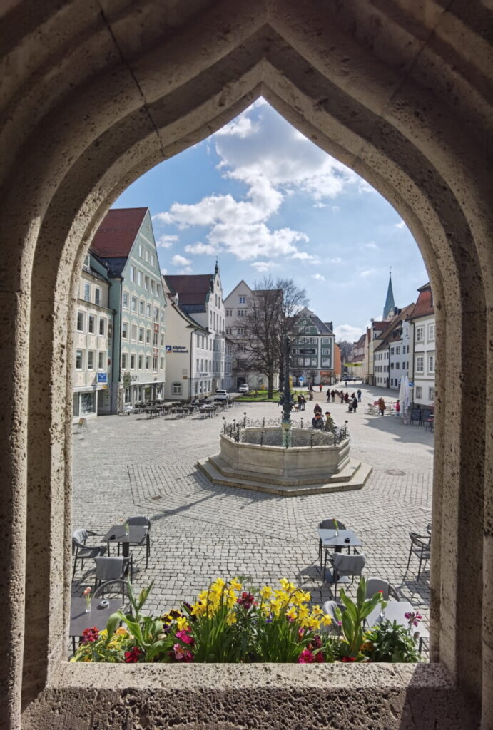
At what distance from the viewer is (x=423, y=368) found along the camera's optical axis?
31.7 metres

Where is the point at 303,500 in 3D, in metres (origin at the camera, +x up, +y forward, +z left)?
(-3.50, 9.51, -1.47)

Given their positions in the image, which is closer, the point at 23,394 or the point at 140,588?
the point at 23,394

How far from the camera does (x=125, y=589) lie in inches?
207

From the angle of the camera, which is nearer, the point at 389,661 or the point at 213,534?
the point at 389,661

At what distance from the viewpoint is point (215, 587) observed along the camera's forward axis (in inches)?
104

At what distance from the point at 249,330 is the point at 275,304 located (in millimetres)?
4798

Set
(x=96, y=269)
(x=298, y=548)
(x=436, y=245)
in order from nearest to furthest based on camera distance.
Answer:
1. (x=436, y=245)
2. (x=298, y=548)
3. (x=96, y=269)

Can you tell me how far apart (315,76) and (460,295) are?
1.26 meters

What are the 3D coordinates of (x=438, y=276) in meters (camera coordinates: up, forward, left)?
(0.47, 1.97, -1.02)

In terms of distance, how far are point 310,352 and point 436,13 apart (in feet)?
254

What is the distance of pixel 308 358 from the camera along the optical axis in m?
78.1

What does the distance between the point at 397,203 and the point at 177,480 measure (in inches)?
414

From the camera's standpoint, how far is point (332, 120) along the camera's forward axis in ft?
5.90

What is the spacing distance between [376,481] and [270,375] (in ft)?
99.3

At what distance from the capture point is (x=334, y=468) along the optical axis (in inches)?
439

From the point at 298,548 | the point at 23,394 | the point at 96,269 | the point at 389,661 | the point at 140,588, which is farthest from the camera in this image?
the point at 96,269

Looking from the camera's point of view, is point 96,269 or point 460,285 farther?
point 96,269

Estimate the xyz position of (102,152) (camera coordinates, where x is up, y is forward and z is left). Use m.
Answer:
(1.02, 1.77, 0.69)

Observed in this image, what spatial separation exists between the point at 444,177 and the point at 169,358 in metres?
38.9

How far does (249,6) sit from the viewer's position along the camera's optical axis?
5.39 ft

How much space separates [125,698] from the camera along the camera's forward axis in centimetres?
164

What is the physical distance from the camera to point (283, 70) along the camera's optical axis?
177 cm
